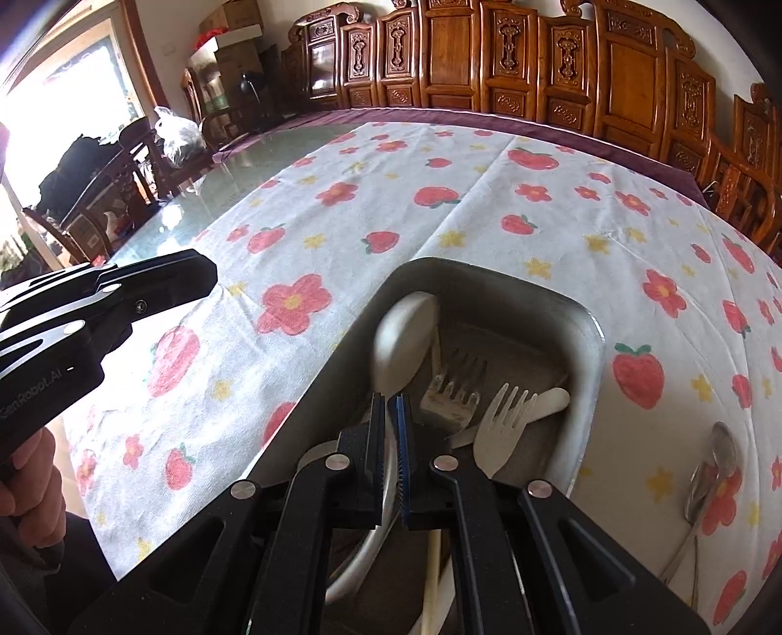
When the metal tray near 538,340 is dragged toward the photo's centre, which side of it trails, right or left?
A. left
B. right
B
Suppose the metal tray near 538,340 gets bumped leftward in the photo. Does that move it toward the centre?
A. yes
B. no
A
